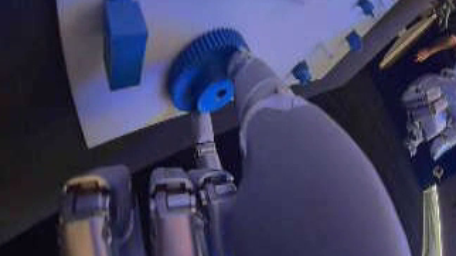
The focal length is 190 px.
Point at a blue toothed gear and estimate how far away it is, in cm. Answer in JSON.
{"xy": [198, 79], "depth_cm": 11.1}
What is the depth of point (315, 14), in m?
0.153
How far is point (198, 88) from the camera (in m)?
0.112
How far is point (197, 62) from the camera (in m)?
0.101
